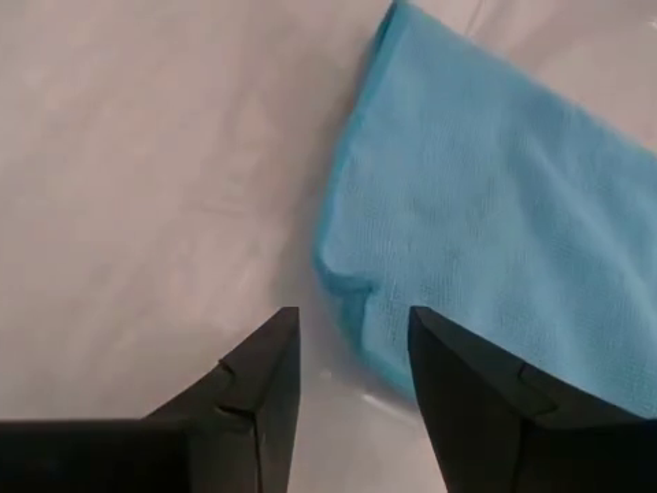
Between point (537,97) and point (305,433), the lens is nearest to point (305,433).
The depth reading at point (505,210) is 18 centimeters.
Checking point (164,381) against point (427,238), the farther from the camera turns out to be point (427,238).
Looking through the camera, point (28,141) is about 13 centimeters away.
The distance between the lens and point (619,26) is 25 centimeters.
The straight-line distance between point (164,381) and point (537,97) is 19 centimeters.
